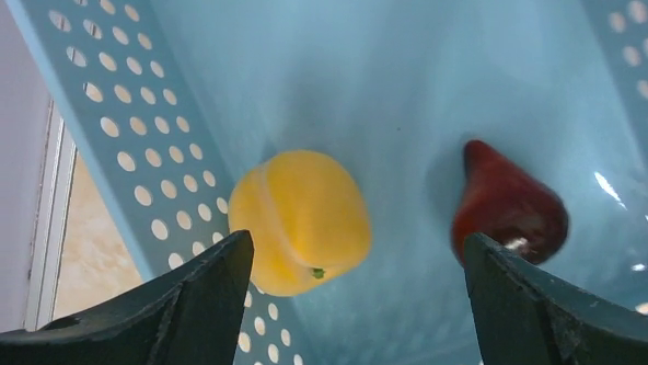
[request] Horizontally in the photo, is the path from the blue basket @ (200,52) to the red fruit @ (507,205) to the right or to the left?
[reply] right
[request] In the image, should the blue basket @ (200,52) move up or down to reach the red fruit @ (507,205)?
[reply] down
